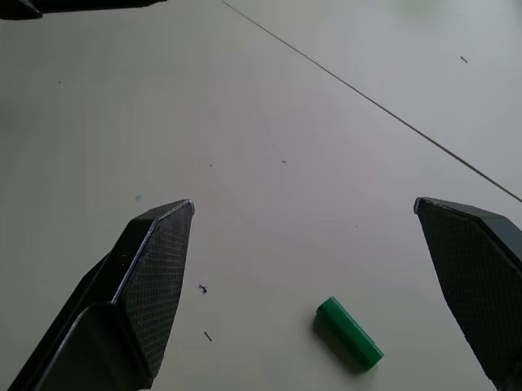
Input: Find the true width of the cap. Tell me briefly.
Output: Something like 0.011m.
